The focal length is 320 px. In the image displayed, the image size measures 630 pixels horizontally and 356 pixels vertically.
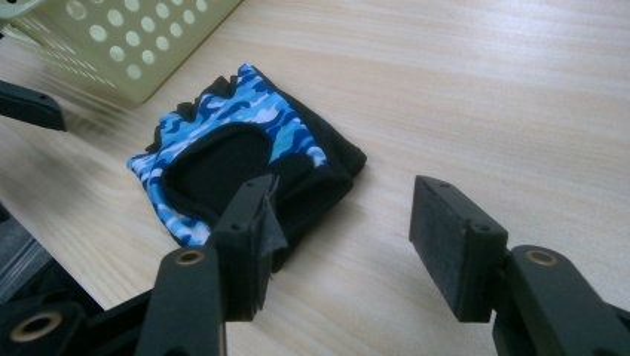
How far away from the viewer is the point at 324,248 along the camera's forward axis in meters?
0.141

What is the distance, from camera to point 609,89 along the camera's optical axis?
0.141 m

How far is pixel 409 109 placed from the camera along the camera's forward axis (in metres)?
0.168

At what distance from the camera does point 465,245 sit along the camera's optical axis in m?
0.071

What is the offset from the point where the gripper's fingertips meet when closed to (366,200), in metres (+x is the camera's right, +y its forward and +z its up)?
(0.015, 0.035, -0.004)

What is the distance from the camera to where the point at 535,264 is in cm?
6.4

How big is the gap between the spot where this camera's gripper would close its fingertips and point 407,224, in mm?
41

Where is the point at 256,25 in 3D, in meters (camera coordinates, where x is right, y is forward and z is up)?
(-0.046, 0.254, 0.120)

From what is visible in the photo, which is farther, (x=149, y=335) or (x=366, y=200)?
(x=366, y=200)

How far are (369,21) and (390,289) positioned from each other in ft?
0.573

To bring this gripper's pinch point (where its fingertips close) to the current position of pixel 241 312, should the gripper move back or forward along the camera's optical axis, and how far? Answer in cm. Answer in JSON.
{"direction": "back", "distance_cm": 3.9}

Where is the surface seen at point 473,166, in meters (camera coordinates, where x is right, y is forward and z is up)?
(0.069, 0.141, 0.005)

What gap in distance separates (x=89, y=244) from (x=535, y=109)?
0.800 ft

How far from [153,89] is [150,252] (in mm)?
133

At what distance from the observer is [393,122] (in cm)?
16.6

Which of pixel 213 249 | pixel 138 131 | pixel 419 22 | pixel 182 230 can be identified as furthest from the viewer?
pixel 138 131

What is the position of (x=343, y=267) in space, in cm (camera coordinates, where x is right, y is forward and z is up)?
(1.2, 13.4, -3.7)

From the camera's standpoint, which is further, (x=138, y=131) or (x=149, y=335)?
(x=138, y=131)

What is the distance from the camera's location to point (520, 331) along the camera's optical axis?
6.4cm

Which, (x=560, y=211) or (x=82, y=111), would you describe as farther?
(x=82, y=111)

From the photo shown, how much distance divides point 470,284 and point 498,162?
8.5cm

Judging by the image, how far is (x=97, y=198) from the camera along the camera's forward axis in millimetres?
204

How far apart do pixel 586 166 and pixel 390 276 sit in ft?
0.292

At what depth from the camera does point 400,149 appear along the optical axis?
156 millimetres

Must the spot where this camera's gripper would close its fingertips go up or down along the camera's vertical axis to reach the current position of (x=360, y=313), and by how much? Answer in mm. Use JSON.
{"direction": "down", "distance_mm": 45}

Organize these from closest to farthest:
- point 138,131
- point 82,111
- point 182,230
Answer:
1. point 182,230
2. point 138,131
3. point 82,111

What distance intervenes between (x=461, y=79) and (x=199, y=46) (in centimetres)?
20.1
